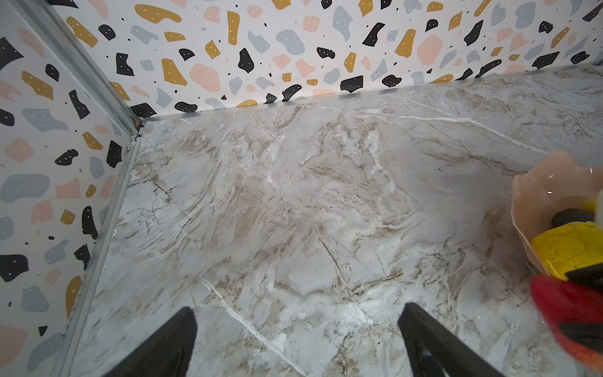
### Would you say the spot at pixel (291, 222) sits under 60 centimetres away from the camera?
Yes

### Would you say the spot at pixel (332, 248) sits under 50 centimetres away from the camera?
Yes

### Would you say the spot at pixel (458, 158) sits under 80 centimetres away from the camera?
Yes

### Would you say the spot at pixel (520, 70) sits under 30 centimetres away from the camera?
No

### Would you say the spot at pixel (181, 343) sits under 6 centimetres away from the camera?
No

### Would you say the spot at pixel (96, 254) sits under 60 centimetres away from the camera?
Yes

